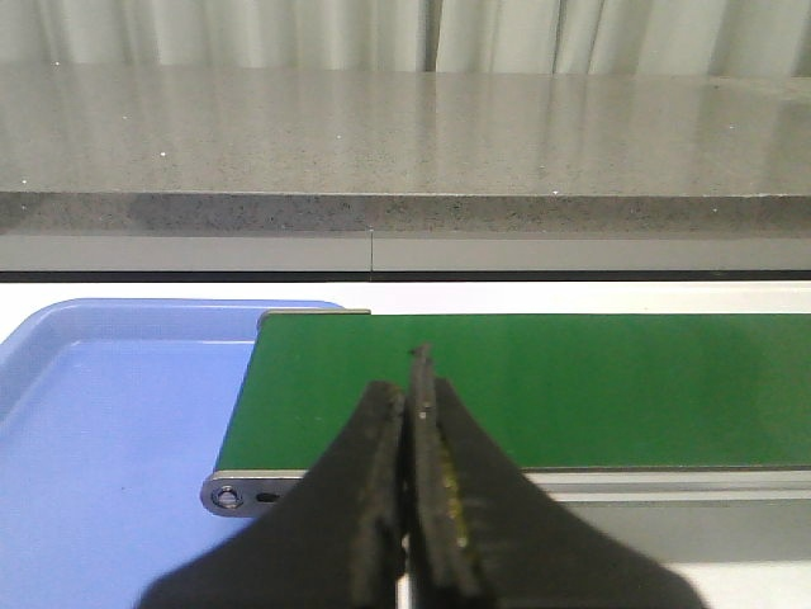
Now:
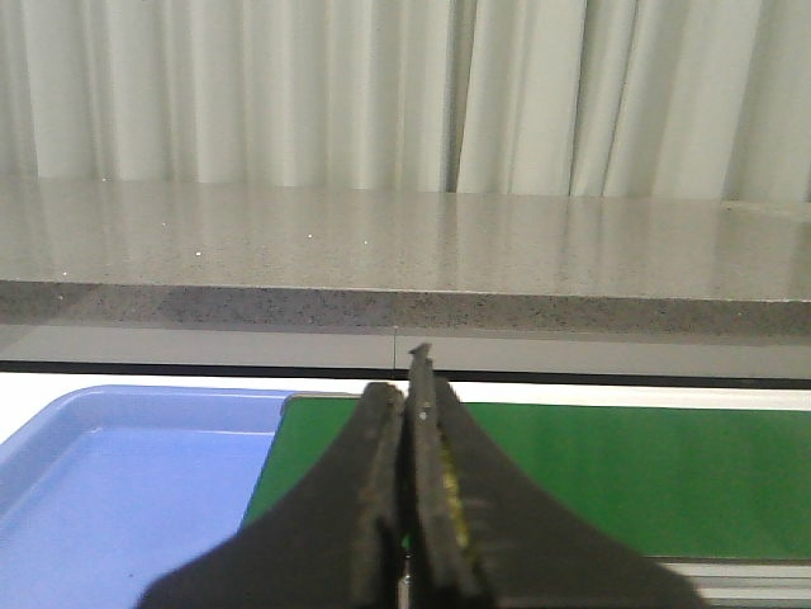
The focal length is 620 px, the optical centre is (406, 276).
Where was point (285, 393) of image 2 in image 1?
[261, 304]
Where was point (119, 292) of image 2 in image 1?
[84, 200]
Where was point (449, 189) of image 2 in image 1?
[427, 68]
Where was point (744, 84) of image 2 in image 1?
out of view
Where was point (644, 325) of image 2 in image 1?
[620, 223]
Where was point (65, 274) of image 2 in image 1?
[25, 182]
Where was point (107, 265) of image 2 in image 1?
[67, 170]
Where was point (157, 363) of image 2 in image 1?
[132, 270]
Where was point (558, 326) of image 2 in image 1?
[534, 226]
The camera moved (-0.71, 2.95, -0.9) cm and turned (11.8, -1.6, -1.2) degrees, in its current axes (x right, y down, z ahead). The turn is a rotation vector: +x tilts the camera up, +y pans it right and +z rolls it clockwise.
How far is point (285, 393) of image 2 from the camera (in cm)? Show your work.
In image 1: (261, 304)
Lens distortion: small
With the camera's turn undone = (261, 304) rotated by (-11.8, 1.6, 1.2) degrees = (273, 431)
Parallax in y = 431 - 393 = 38 px
Pixels from centre = 431 - 276 = 155 px
Depth = (focal length * move down - pixels from centre * move ahead) / parallax = (620 * 2.95 - 155 * (-0.9)) / 38 = (1829 - (-139.5)) / 38 = 1968.5 / 38 = 51.8 cm
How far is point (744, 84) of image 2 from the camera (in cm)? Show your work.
In image 1: out of view, so can't triangulate
Depth by eye: about 107.1 cm
